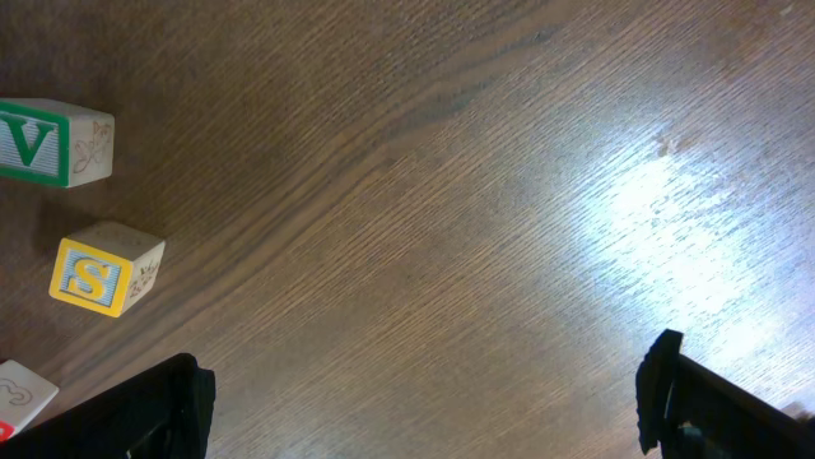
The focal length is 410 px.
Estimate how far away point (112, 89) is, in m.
0.188
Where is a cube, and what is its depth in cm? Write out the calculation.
Pixel: (108, 256)
Edge pixels: (92, 310), (119, 225)
Apparent size = sqrt((119 - 92)**2 + (310 - 225)**2) = 89 px
Real size ~ 4.1 cm
Depth = focal length * real size / apparent size = 410 * 4.1 / 89 = 18.9 cm
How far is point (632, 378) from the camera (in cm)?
25.8
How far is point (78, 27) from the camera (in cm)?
17.9
